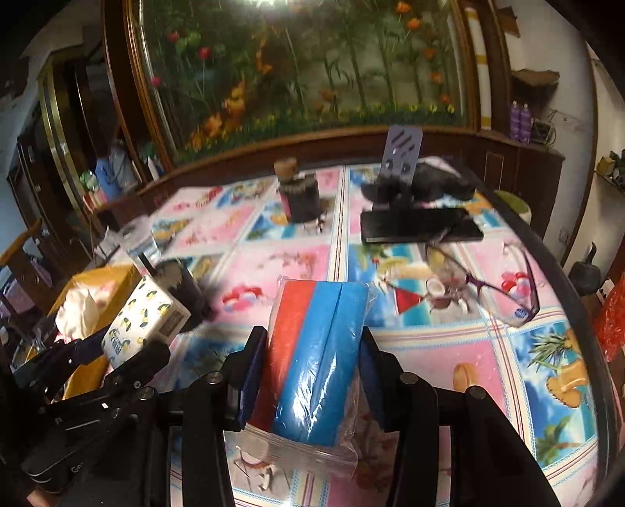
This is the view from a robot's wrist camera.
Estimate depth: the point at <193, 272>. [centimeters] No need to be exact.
About 31 centimeters.
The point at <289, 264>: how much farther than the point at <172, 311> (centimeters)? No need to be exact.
About 15 centimeters.
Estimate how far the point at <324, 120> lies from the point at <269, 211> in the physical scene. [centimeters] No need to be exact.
About 95 centimeters.
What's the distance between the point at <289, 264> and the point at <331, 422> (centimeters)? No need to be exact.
About 21 centimeters.
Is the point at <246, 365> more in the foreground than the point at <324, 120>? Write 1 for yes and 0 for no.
1
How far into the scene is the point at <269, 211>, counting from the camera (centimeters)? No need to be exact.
About 41 centimeters.
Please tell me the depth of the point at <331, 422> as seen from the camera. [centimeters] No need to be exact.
About 9 centimeters.
